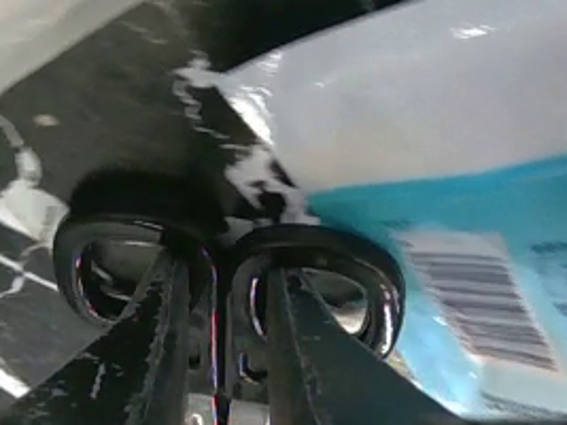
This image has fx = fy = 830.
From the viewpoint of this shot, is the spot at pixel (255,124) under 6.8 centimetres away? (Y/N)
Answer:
N.
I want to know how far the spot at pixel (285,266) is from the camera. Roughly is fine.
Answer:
14 centimetres.
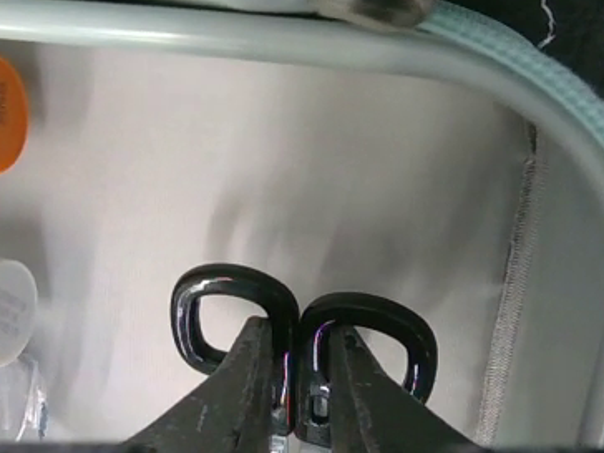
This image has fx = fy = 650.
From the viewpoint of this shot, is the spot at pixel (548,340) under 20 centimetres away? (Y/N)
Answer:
Y.
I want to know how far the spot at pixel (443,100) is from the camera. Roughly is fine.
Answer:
15 centimetres.
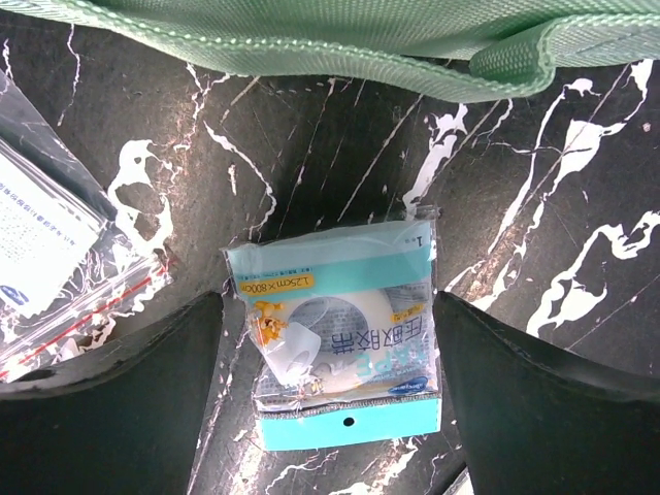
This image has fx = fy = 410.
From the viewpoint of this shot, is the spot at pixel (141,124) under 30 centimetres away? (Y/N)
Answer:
Y.
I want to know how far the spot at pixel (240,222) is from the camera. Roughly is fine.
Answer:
15 centimetres.
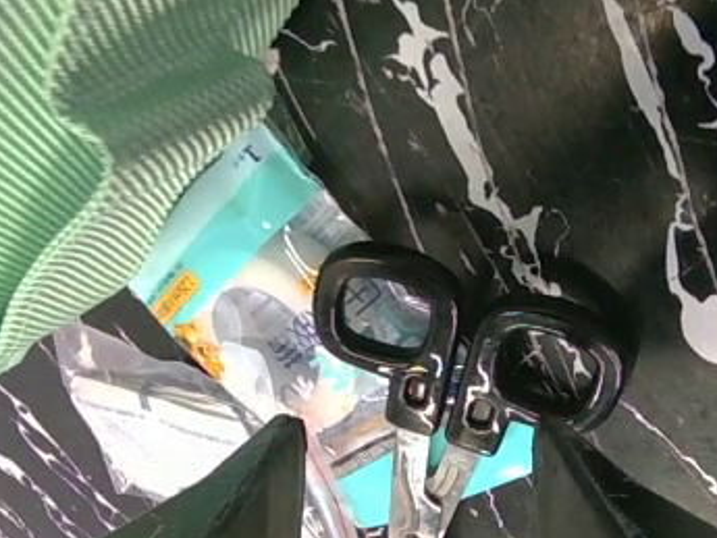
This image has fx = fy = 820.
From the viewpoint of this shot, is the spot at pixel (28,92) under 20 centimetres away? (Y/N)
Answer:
Y.
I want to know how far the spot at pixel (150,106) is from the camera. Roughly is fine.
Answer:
11 centimetres.
